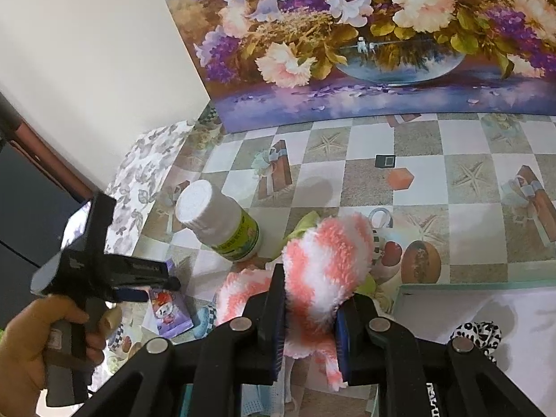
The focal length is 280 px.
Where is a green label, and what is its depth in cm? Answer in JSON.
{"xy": [237, 248], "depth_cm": 29.5}
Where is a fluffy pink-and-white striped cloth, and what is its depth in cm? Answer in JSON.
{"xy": [327, 262], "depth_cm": 9.1}
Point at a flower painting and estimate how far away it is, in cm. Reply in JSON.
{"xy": [314, 2], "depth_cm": 28.2}
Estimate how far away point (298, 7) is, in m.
0.29
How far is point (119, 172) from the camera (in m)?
0.61
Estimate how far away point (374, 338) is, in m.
0.07
